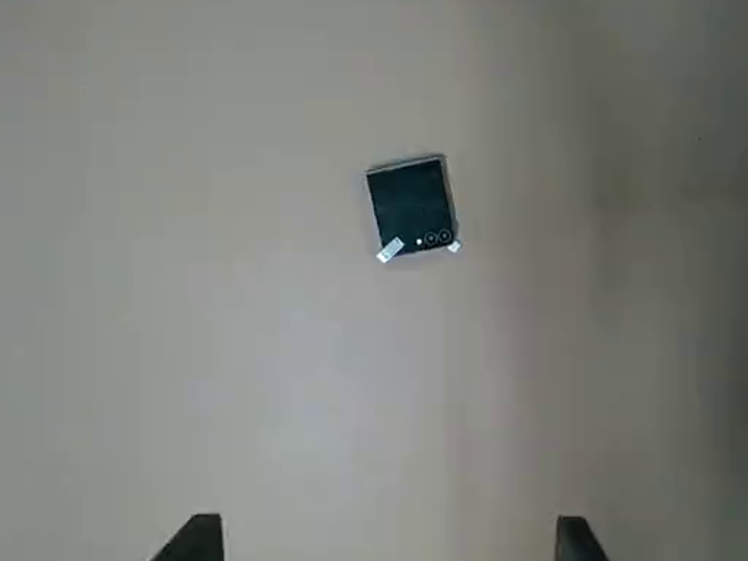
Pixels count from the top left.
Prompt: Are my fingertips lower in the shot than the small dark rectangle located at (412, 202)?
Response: yes

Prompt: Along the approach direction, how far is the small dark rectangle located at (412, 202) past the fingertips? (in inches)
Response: 15.8 in

